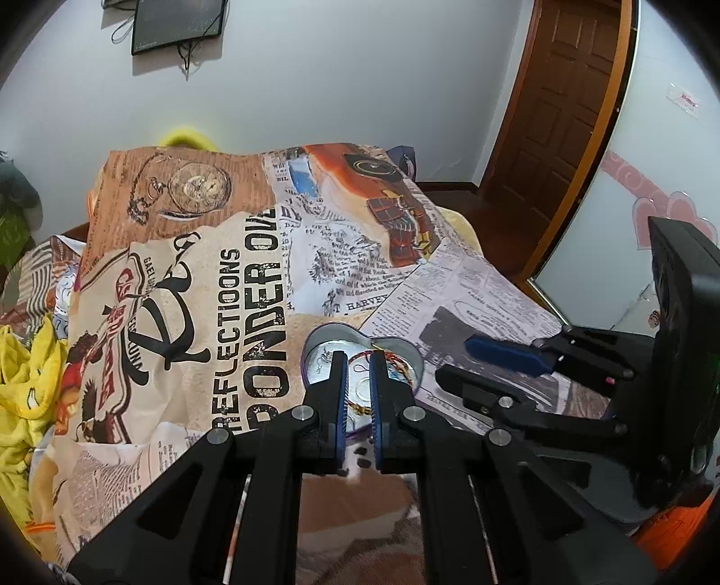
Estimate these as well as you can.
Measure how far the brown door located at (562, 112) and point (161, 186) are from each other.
~203.9 centimeters

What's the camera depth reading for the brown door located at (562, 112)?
~112.9 centimeters

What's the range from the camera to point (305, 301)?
~26.5 centimeters

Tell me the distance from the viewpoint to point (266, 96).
~98.5 centimeters

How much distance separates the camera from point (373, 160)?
~67.3 centimeters

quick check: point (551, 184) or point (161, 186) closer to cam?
point (161, 186)

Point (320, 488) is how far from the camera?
~15.2 centimeters

